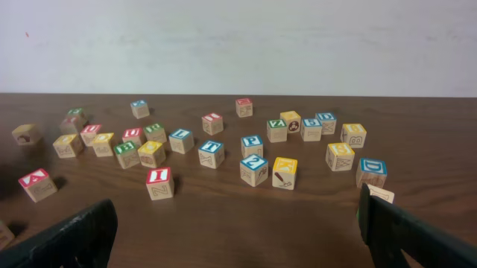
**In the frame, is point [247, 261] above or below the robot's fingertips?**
Below

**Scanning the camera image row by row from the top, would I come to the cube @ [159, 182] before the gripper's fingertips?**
Yes

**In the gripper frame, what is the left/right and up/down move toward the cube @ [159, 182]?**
Left by 101 mm; down by 120 mm

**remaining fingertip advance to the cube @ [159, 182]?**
188 mm

